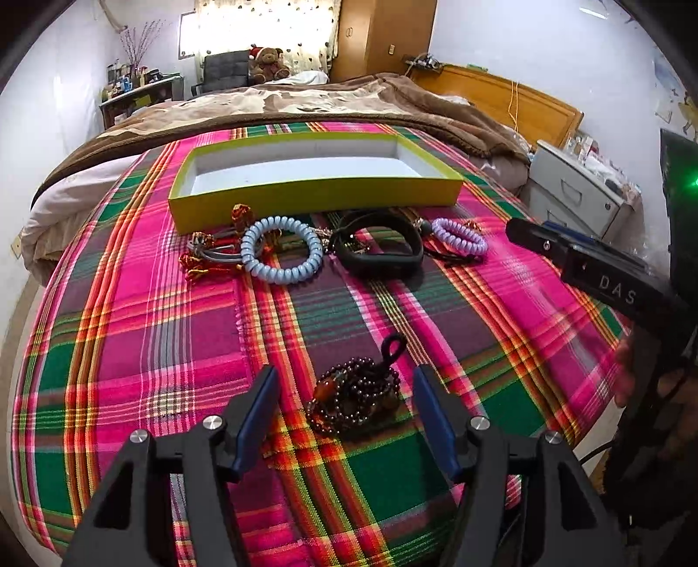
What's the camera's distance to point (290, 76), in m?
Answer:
1.790 m.
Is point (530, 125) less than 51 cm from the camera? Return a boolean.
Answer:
False
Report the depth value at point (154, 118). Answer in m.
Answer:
0.670 m.
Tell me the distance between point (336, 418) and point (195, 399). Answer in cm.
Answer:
6.9 cm.
